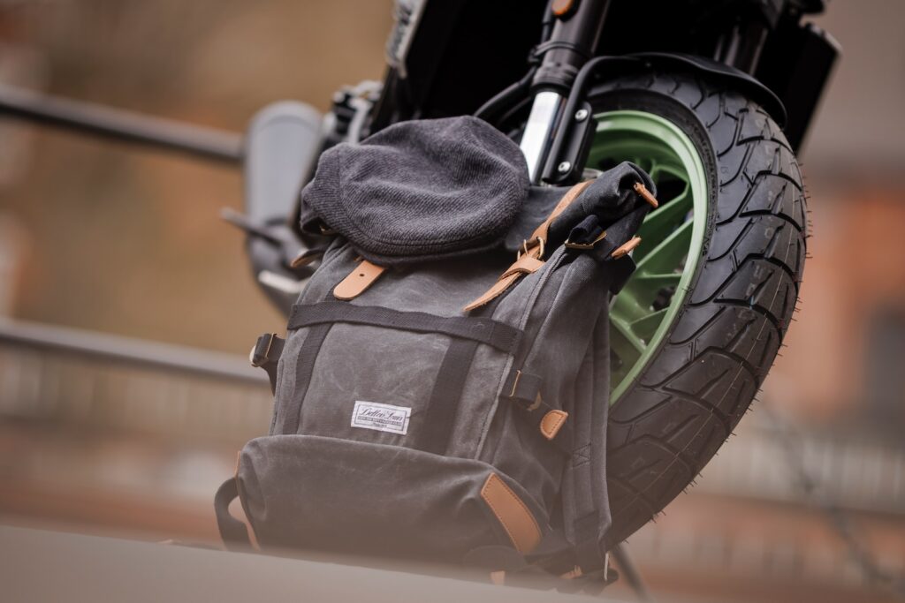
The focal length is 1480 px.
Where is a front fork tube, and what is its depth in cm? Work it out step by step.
Pixel: (541, 131)
Endpoints: (531, 183), (551, 90)
Apparent span = sqrt((551 - 531)^2 + (183 - 90)^2) = 95 px
Actual span: about 10.3 cm
Distance from the camera = focal length * actual span / apparent span = 1480 * 10.3 / 95 = 160.5 cm
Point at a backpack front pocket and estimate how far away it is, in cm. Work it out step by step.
Pixel: (381, 500)
Endpoints: (239, 484), (543, 519)
Apparent span = sqrt((543 - 239)^2 + (519 - 484)^2) = 306 px
Actual span: about 27.7 cm
Distance from the camera = focal length * actual span / apparent span = 1480 * 27.7 / 306 = 134.0 cm
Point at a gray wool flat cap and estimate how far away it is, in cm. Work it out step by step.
Pixel: (419, 190)
Endpoints: (303, 204), (528, 177)
Apparent span = sqrt((528 - 303)^2 + (204 - 177)^2) = 227 px
Actual span: about 23.0 cm
Distance from the camera = focal length * actual span / apparent span = 1480 * 23.0 / 227 = 150.0 cm
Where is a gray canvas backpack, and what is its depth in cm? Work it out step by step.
Pixel: (451, 395)
Endpoints: (262, 547), (650, 199)
Apparent span = sqrt((650 - 262)^2 + (547 - 199)^2) = 521 px
Actual span: about 48.5 cm
Distance from the camera = focal length * actual span / apparent span = 1480 * 48.5 / 521 = 137.8 cm
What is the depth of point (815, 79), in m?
1.862
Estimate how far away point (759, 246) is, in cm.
146.9
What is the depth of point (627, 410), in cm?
148.0
